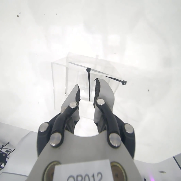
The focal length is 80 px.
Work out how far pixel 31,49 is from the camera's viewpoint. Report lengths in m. Close to 0.131m.
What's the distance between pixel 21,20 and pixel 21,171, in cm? ~56.4cm
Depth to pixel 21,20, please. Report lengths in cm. I'd say 10.6cm.
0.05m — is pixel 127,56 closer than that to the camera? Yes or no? No
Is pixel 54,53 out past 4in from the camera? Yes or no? Yes
